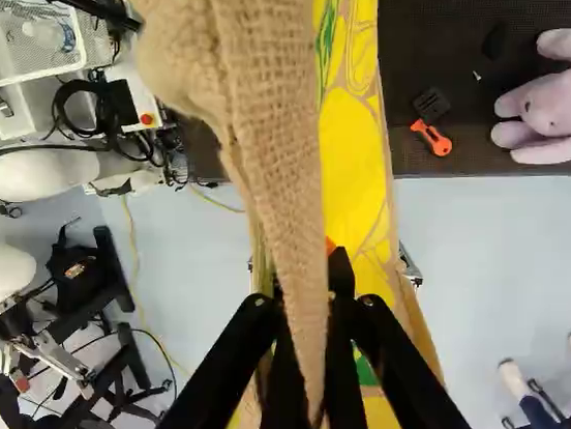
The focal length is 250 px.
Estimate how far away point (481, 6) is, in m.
0.464
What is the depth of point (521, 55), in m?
0.480
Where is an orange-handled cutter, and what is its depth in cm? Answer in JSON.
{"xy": [430, 138], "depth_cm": 53.0}
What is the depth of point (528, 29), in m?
0.466
